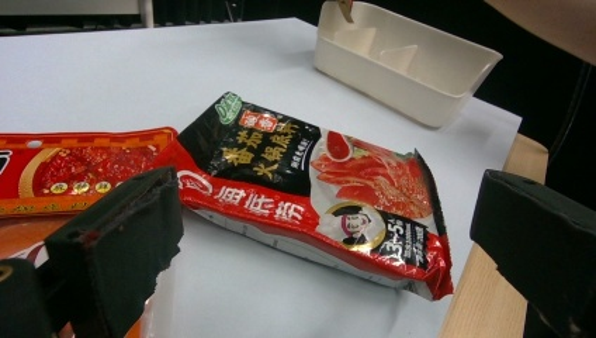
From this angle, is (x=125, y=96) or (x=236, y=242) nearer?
(x=236, y=242)

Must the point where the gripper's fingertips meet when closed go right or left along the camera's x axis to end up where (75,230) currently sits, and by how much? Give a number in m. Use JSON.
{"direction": "left", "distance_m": 0.050}

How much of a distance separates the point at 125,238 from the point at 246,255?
0.136 meters

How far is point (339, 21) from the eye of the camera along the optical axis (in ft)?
1.505

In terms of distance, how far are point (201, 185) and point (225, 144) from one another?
2.00 inches

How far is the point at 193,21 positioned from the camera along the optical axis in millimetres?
2408

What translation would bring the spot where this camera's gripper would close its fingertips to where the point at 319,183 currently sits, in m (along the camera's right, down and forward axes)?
(0.006, 0.003, 0.104)

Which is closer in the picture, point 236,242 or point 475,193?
point 236,242

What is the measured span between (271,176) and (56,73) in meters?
0.254

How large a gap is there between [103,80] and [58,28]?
200.8 centimetres

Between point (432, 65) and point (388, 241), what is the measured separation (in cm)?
38.8

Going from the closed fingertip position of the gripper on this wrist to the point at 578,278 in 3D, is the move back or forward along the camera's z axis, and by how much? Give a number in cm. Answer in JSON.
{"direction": "back", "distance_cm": 5.4}

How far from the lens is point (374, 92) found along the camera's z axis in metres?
0.416

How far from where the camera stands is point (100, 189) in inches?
7.62

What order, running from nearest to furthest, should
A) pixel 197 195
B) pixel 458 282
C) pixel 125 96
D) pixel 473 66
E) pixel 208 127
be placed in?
pixel 197 195
pixel 458 282
pixel 208 127
pixel 125 96
pixel 473 66

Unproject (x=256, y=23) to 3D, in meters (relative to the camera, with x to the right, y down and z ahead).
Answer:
(-0.082, -0.286, 0.595)

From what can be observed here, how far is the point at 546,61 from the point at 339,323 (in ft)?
2.135

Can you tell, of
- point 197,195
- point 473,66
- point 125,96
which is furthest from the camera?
point 473,66

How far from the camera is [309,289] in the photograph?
183 mm

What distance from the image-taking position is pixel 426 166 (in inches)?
9.93

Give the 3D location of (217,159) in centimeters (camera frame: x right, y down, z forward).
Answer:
(-6.1, -0.7, 23.0)

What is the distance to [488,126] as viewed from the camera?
1.483 ft

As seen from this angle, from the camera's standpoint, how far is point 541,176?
0.402 metres

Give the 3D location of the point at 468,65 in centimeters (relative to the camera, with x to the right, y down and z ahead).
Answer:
(24.6, -15.0, 43.8)

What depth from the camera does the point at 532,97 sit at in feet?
1.929

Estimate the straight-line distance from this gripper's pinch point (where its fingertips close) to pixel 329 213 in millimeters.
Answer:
83
